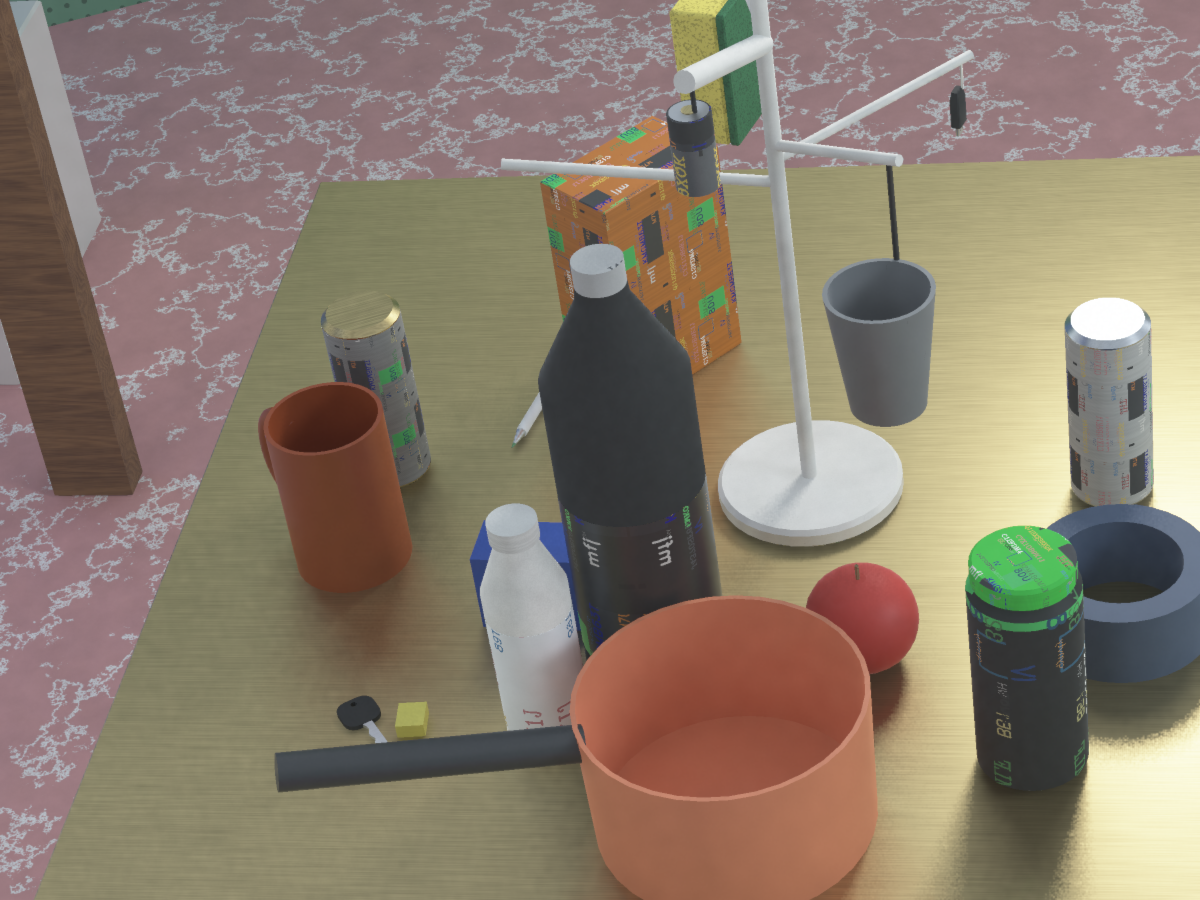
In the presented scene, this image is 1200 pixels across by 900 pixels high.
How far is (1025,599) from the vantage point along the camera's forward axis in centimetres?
159.9

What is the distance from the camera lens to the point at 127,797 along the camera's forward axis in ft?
5.859

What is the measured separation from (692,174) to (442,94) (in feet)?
8.514

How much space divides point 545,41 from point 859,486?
98.14 inches

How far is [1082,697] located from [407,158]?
8.388 ft

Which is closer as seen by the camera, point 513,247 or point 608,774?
point 608,774

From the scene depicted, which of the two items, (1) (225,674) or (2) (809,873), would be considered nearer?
(2) (809,873)

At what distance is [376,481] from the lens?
187.6 cm

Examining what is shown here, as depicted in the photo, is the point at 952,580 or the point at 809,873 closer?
the point at 809,873

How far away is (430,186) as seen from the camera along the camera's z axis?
229.8 cm

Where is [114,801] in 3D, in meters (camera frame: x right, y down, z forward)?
(-0.295, 0.214, 1.784)

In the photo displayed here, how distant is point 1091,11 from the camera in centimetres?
417.7

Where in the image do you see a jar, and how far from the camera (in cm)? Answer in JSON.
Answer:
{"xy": [1027, 658], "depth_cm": 162.1}

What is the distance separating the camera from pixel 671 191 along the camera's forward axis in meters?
1.965

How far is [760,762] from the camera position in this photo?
1.733 meters

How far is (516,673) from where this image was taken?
1.724 meters

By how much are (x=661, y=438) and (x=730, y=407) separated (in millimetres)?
371

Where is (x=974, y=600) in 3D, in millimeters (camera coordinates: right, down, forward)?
(207, 83, 1623)
